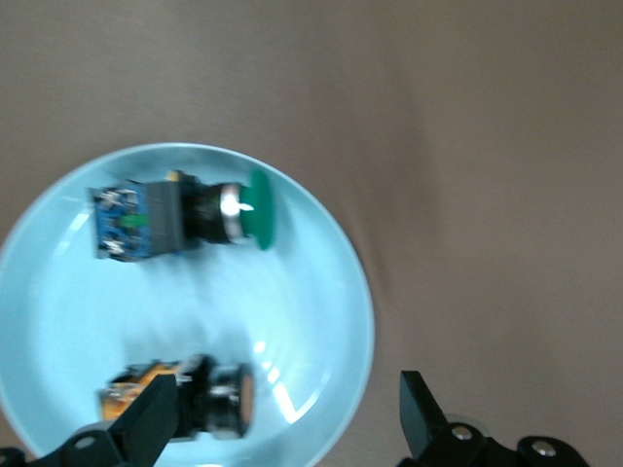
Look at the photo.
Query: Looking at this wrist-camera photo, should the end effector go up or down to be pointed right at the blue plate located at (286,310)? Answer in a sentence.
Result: In image space, the end effector points at the blue plate located at (286,310) after moving up.
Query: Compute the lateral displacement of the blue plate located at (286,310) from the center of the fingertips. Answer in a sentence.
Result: In the left-right direction, the blue plate located at (286,310) is displaced from the claw by 0.4 centimeters left.
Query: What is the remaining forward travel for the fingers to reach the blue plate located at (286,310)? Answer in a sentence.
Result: The forward offset of the blue plate located at (286,310) from the gripper's fingertips along the approach axis is 3.7 centimeters.
